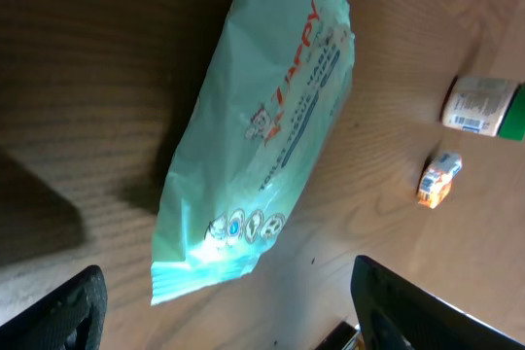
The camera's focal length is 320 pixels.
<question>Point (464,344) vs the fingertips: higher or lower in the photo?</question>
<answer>Lower</answer>
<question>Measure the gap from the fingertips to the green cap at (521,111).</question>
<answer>42.1 centimeters</answer>
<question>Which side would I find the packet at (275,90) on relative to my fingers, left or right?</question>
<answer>Right</answer>
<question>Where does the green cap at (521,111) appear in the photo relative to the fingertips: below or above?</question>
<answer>Above</answer>
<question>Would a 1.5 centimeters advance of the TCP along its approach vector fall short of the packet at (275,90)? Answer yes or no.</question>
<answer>Yes</answer>
